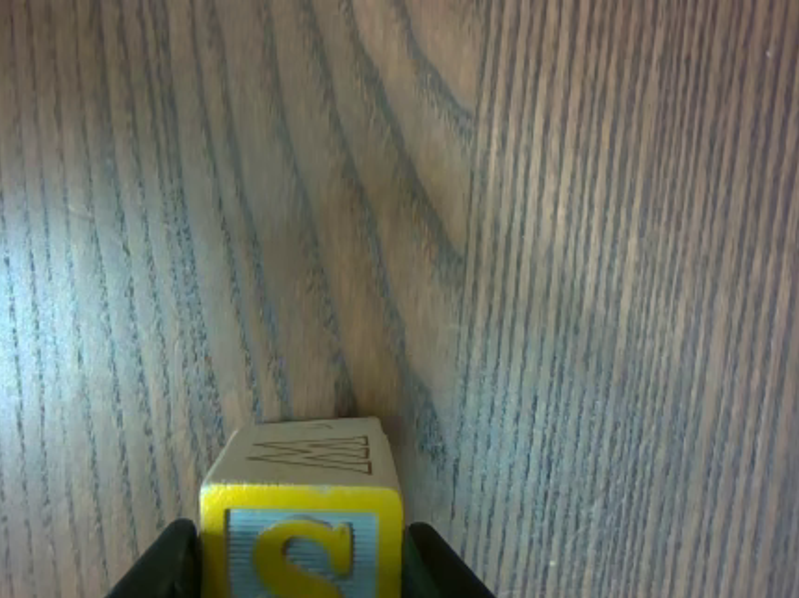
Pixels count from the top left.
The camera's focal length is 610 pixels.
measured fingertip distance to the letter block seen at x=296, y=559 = 1.2 cm
